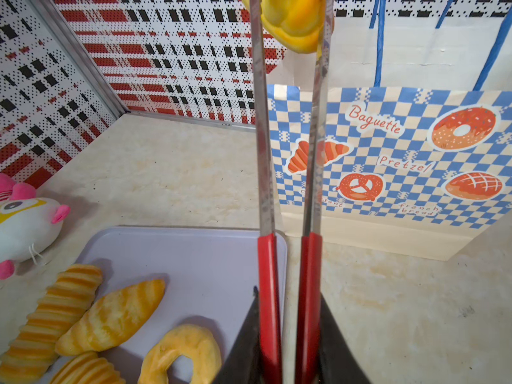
Operator: If a wipe transition reveals the image starting from the left edge, is the gripper revealed before or after the striped croissant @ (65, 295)?
Robot: After.
Operator: Which half of the picture (right or left) would you mask so that the striped croissant disappears?
Robot: Left.
